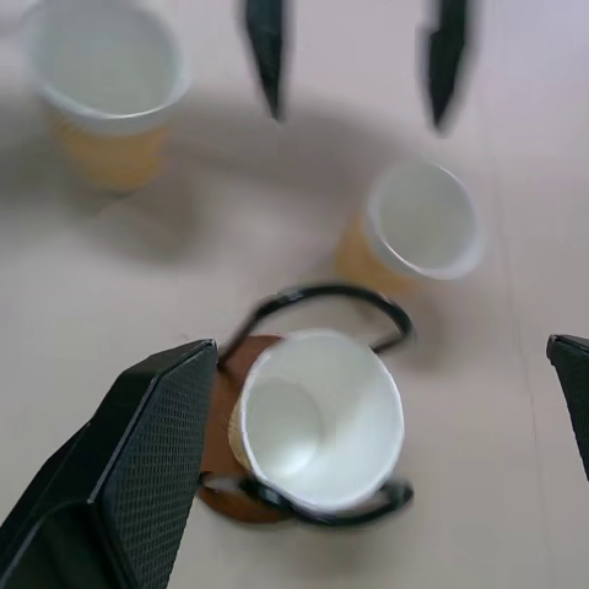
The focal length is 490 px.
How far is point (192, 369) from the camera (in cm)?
8.7
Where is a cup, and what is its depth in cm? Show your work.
Pixel: (100, 119)
Edges: (38, 95), (182, 95)
Apparent span = 182 - 38 = 144 px
Actual span ≈ 6.3 cm
Depth = focal length * actual span / apparent span = 490 * 6.3 / 144 = 21.4 cm
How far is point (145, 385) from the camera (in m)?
0.073
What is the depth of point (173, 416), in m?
0.078
